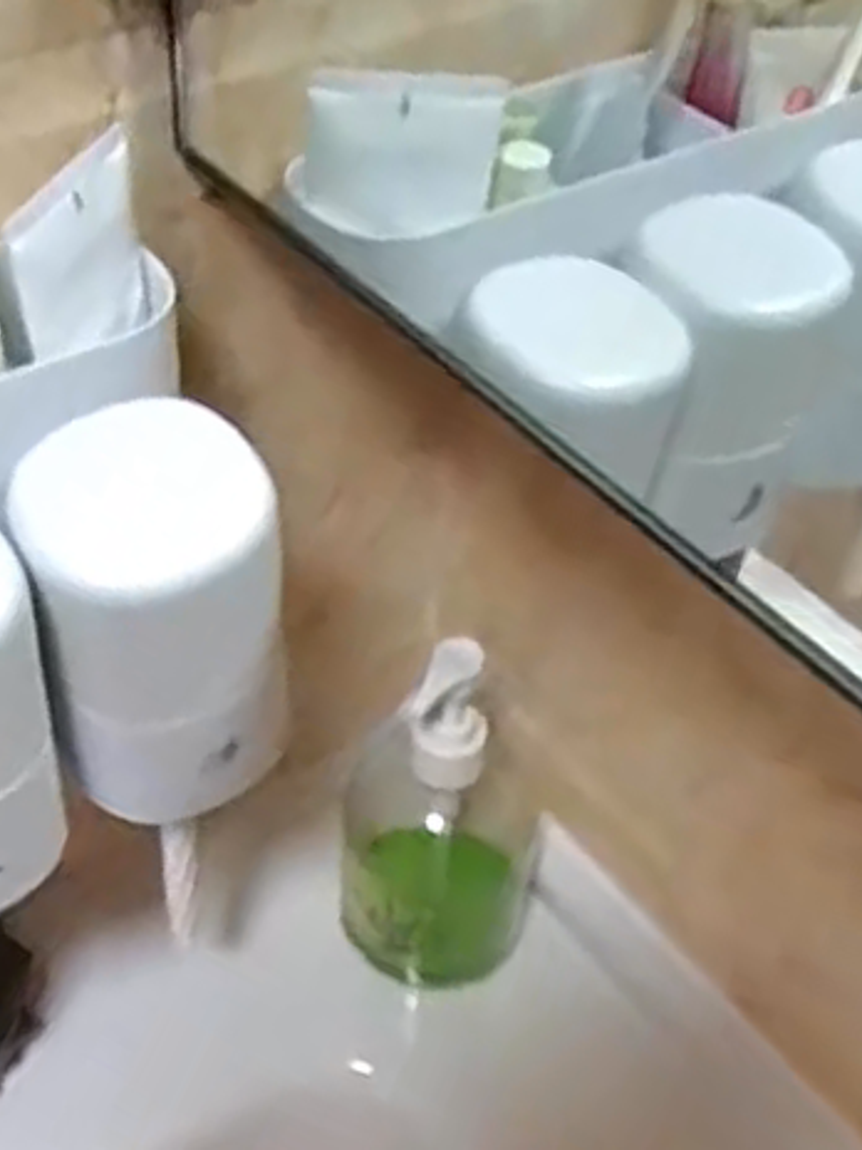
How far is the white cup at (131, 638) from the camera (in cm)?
41.9
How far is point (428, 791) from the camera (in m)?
0.600
